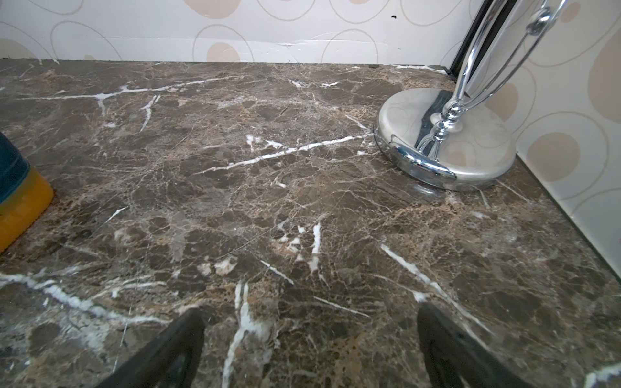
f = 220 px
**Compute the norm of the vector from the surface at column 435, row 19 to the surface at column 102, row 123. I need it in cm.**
about 49.7 cm

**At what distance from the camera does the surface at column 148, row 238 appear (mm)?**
about 175 mm

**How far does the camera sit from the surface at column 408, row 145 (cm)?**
about 22.1 cm

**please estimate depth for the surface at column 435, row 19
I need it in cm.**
about 35.4 cm

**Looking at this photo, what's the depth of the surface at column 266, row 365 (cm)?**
about 13.1 cm

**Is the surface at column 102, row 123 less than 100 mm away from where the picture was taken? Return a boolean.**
false

